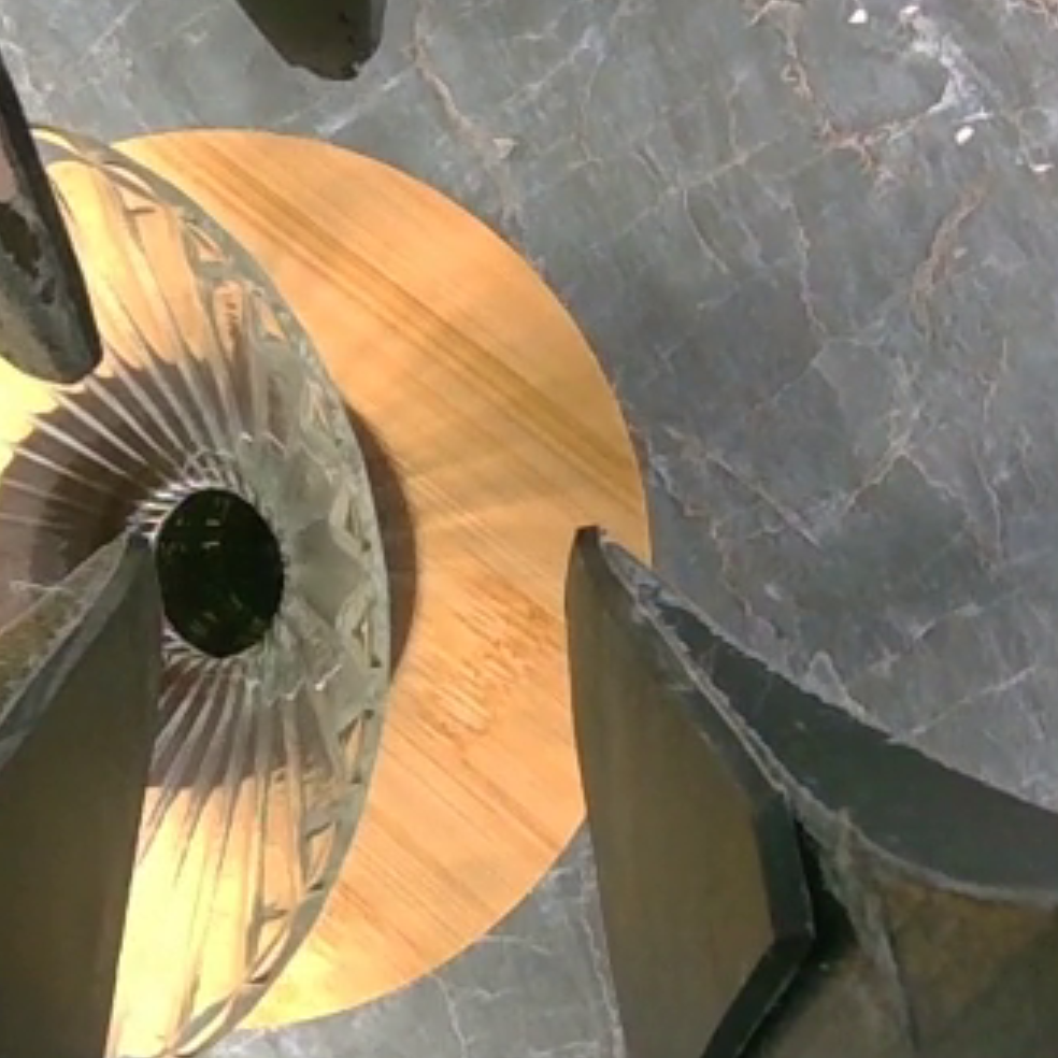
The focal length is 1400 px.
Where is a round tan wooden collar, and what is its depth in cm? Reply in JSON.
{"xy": [437, 320], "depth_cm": 18.6}
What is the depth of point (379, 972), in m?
0.18
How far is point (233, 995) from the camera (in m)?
0.17
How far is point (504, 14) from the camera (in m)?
0.29
